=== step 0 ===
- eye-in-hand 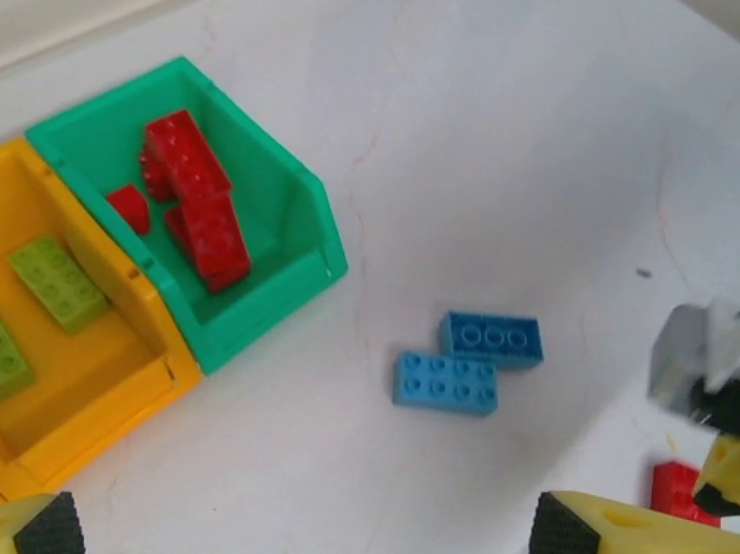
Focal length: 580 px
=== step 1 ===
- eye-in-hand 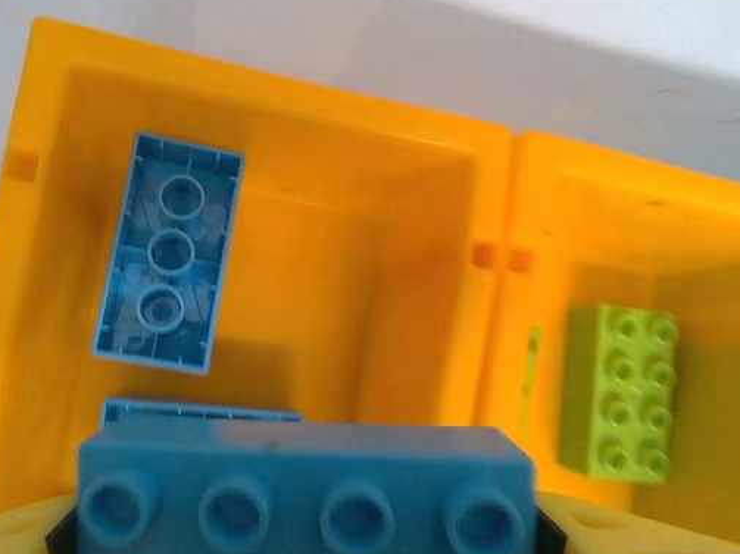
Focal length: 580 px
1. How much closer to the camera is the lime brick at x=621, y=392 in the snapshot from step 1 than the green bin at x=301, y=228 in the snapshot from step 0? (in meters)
0.175
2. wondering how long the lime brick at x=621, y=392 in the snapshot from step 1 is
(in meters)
0.064
